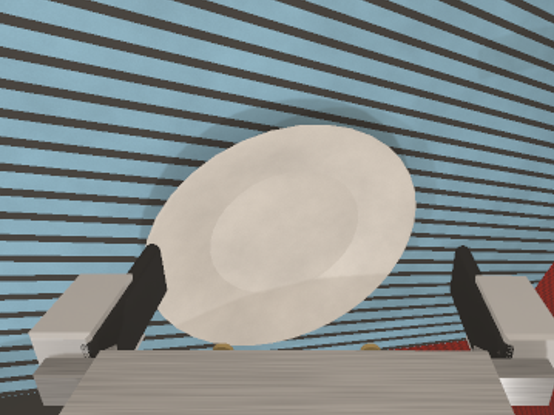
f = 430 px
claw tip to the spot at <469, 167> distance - 0.29 m
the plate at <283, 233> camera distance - 0.35 m
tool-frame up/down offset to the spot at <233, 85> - 0.03 m up
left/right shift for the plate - 0.03 m left
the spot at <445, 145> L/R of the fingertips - right
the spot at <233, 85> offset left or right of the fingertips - 0.05 m left
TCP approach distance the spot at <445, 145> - 0.23 m
